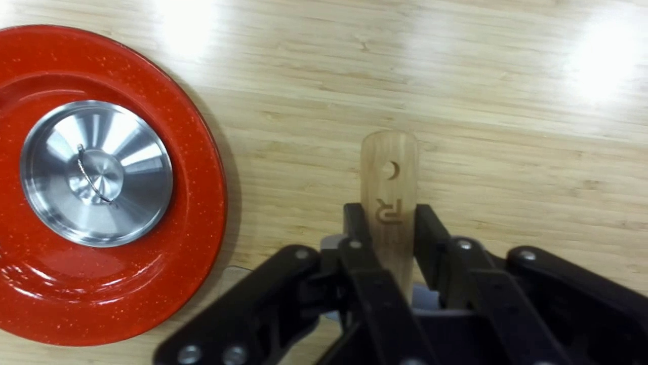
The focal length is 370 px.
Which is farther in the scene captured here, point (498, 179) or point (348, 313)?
point (498, 179)

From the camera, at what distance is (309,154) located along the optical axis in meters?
0.315

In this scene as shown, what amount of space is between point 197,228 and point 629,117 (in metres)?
0.375

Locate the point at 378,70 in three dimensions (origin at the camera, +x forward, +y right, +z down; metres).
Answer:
(0.305, 0.045, -0.094)

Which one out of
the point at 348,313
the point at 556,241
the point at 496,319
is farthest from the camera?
the point at 556,241

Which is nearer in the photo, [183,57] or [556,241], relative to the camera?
[183,57]

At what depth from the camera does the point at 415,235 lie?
0.549ft

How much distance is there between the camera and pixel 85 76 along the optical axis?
0.931 feet

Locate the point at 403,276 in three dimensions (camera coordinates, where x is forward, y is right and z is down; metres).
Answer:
(0.168, 0.036, 0.042)

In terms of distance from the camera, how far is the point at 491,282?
0.324ft

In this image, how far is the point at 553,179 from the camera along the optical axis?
32.4 cm

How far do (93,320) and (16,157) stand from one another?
147 millimetres

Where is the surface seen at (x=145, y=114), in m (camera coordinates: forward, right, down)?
(0.295, -0.142, -0.056)

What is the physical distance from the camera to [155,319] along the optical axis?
0.306 metres

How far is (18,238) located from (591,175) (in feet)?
1.620

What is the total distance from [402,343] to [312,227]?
0.833 ft

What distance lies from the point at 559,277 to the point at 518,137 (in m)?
0.240

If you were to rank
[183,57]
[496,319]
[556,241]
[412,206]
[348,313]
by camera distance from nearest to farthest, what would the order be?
[496,319]
[348,313]
[412,206]
[183,57]
[556,241]

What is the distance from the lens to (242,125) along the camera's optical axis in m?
0.309

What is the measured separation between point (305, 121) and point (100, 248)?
0.204m

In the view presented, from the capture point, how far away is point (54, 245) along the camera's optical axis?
0.314 metres

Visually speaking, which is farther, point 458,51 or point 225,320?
point 458,51

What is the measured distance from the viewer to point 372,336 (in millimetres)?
77
